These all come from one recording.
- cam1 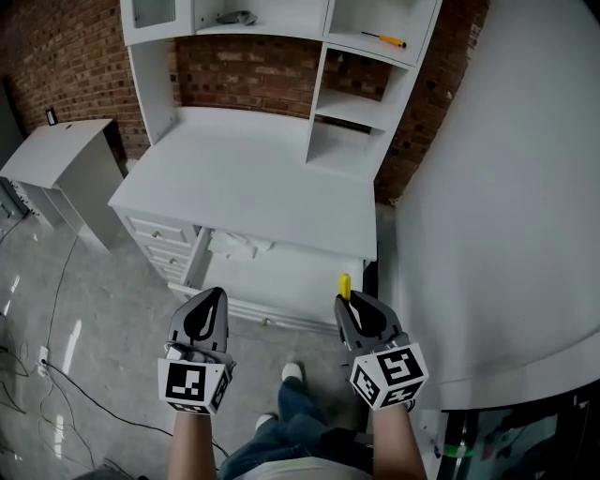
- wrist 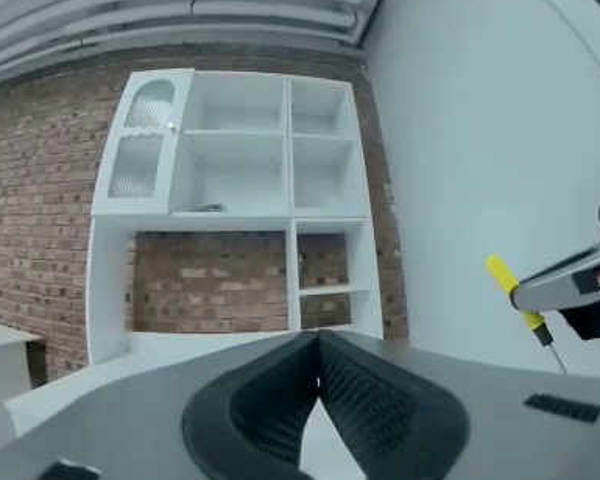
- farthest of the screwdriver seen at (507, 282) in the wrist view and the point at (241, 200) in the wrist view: the point at (241, 200) in the wrist view
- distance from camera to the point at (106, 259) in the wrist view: 768 mm
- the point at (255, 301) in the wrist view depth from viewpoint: 1035 mm
